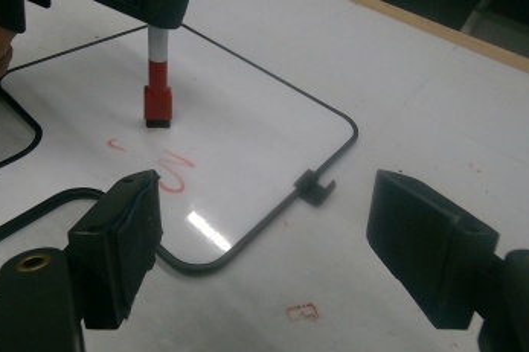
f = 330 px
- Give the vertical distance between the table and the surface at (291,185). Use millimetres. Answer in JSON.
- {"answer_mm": 0}
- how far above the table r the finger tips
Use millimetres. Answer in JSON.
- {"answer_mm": 55}
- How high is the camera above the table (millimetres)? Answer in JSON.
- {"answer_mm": 144}
